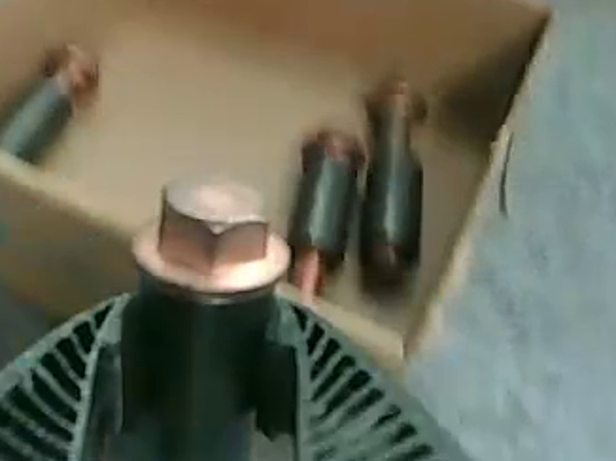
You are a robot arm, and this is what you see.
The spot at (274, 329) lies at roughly 11.7 cm from the camera.
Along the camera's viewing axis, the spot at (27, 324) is 23.7 cm out.
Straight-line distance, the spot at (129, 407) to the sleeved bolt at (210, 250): 2.8 cm.
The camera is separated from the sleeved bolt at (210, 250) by 10.7 cm.
